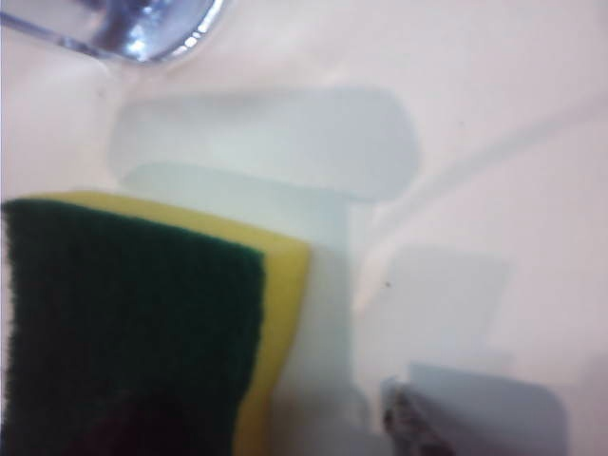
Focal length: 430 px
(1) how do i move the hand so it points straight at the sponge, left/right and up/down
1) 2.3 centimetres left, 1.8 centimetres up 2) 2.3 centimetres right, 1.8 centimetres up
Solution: 1) 2.3 centimetres left, 1.8 centimetres up
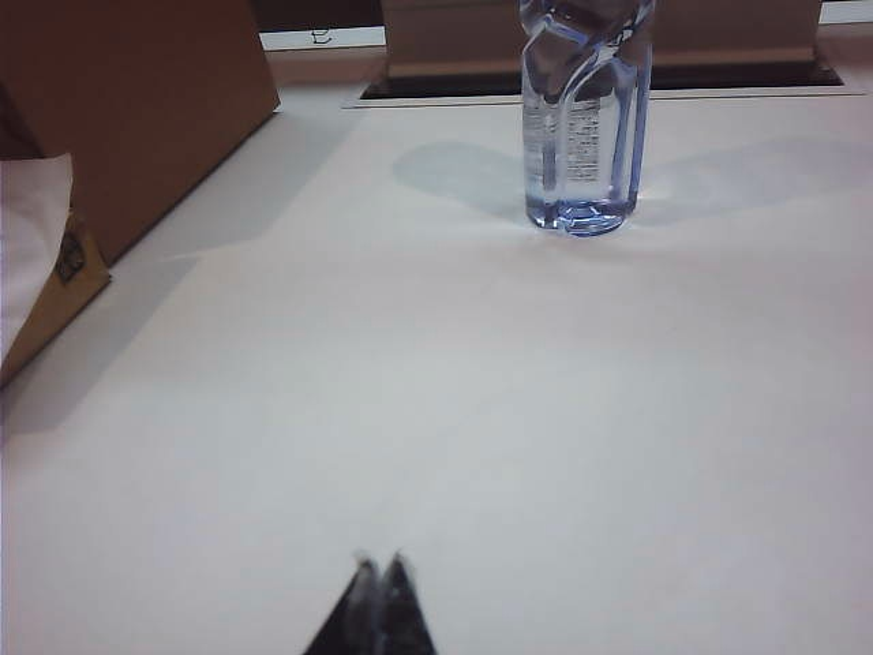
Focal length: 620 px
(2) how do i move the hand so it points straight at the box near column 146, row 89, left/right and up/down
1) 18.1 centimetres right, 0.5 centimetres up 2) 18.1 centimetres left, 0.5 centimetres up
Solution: 2) 18.1 centimetres left, 0.5 centimetres up
